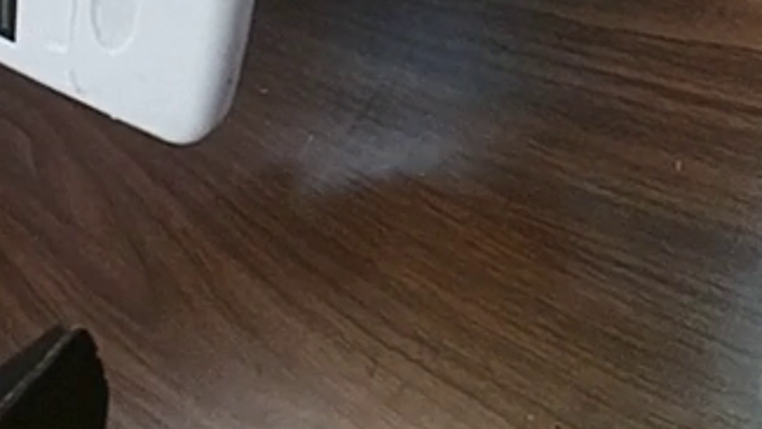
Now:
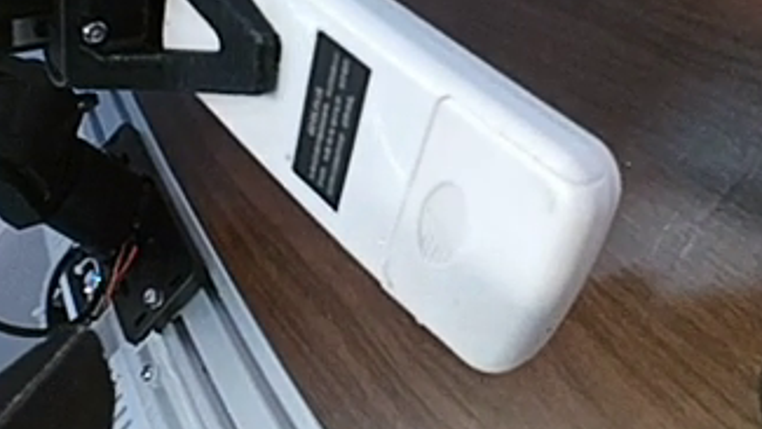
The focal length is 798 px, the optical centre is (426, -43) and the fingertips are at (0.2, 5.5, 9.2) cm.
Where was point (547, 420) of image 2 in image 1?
[214, 358]
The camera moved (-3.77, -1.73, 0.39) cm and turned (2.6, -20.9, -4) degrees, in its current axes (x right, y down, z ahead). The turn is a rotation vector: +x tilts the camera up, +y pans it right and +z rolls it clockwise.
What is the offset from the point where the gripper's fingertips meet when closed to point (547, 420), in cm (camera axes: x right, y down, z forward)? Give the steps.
Match in image 1: (214, 358)
Lens distortion: too large to triangulate
Depth by eye ≈ 26.4 cm
Right of the camera ≈ 4.6 cm
Down from the camera ≈ 17.5 cm
From the fingertips = (right, down, depth) - fingertips = (4.6, 17.5, 26.4) - (0.2, 5.5, 9.2) = (4.4, 12.0, 17.2) cm
Between the fingers? no
